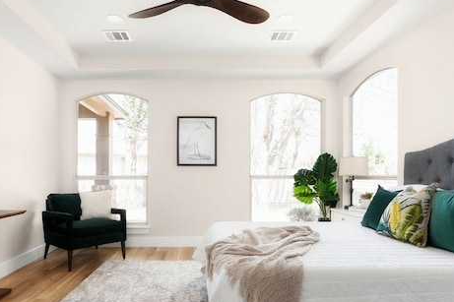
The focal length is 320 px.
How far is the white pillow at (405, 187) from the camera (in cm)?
279.2
